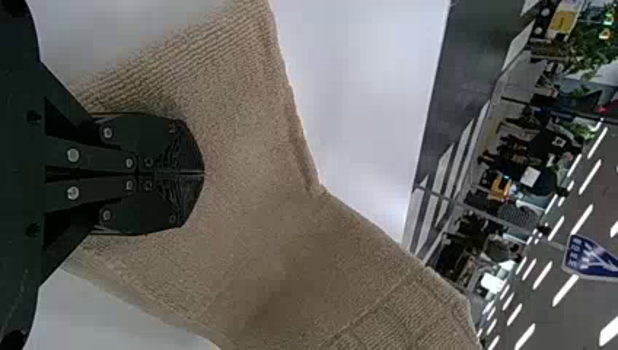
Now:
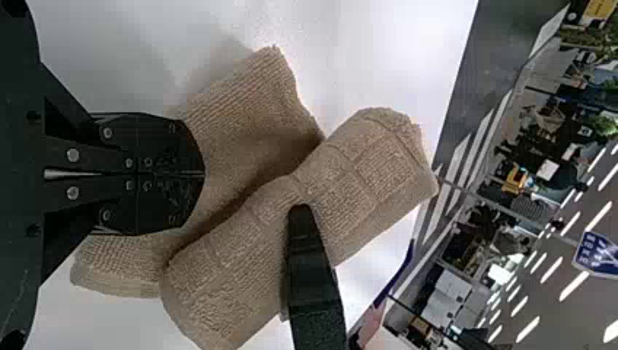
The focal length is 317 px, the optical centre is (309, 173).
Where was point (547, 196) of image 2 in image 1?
[531, 202]
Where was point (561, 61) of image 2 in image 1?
[532, 73]
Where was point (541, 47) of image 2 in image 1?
[513, 60]
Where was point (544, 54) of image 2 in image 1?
[516, 67]
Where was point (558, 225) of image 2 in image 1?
[545, 230]
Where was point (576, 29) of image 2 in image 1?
[543, 42]
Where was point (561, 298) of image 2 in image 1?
[554, 303]
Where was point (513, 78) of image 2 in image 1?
[489, 90]
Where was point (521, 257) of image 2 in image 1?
[511, 264]
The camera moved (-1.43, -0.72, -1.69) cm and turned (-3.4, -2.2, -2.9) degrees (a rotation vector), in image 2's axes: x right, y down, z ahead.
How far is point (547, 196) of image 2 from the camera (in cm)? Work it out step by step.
In image 1: (531, 202)
Lens distortion: small
Corrected for the turn = (531, 202) rotated by (3.4, 2.2, 2.9) degrees = (547, 195)
Parallax in y = 195 - 196 = -1 px, too small to triangulate
Depth ~ 689.7 cm
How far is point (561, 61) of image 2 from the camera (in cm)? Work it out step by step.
In image 1: (532, 73)
Lens distortion: small
Corrected for the turn = (532, 73) rotated by (3.4, 2.2, 2.9) degrees = (561, 61)
Parallax in x = 561 - 561 = 0 px, too small to triangulate
Depth ~ 685.2 cm
